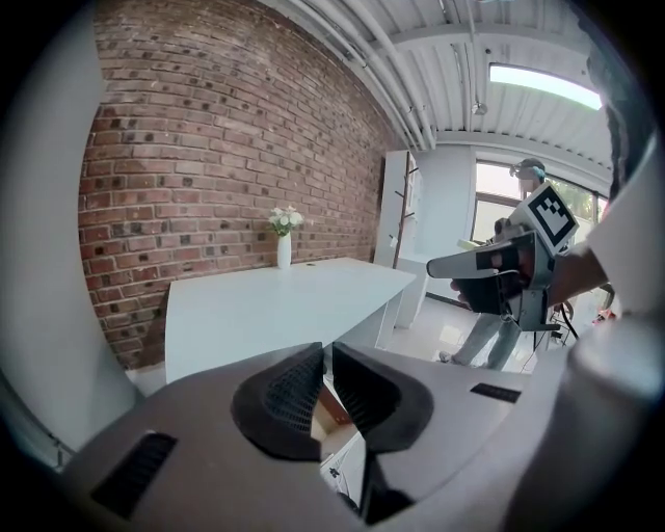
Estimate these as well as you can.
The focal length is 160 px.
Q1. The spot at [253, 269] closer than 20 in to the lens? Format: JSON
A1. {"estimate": false}

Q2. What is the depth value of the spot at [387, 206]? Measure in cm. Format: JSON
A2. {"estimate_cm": 159.9}

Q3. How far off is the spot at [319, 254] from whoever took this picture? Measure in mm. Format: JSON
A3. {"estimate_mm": 1125}

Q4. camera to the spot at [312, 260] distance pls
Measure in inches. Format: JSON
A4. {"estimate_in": 42.6}

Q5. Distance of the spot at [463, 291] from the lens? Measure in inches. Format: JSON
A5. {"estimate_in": 6.9}

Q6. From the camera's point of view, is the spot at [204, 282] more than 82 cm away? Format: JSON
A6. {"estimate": false}

